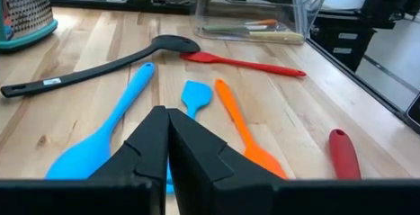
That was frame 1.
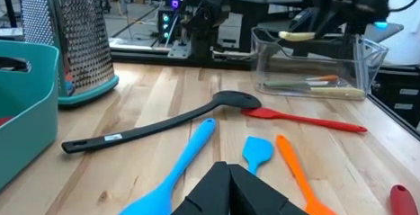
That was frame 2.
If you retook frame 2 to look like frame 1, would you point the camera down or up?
down
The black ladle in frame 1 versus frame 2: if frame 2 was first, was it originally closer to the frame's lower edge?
yes
